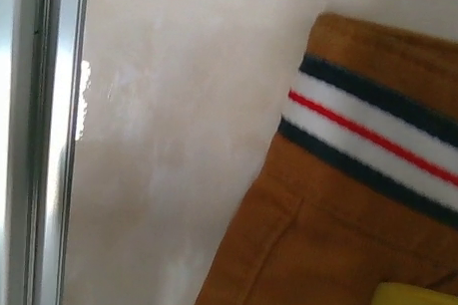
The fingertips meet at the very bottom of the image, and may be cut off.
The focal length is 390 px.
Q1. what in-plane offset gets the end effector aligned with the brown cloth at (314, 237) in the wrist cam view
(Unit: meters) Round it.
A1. 0.04 metres right, 0.01 metres up

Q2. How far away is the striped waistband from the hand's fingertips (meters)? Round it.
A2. 0.06 metres

